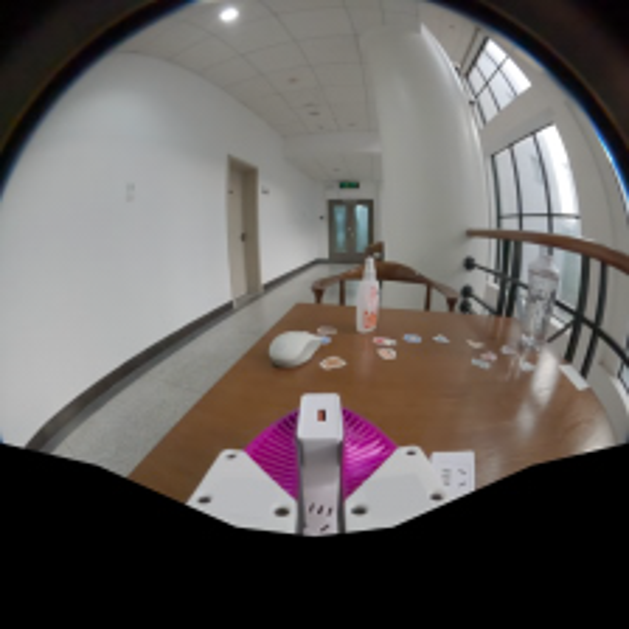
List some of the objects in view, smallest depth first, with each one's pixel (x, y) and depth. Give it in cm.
1. white computer mouse: [290, 349], 37.8 cm
2. small sticker: [332, 363], 39.0 cm
3. white spray bottle: [369, 285], 47.2 cm
4. wooden chair: [386, 270], 115.7 cm

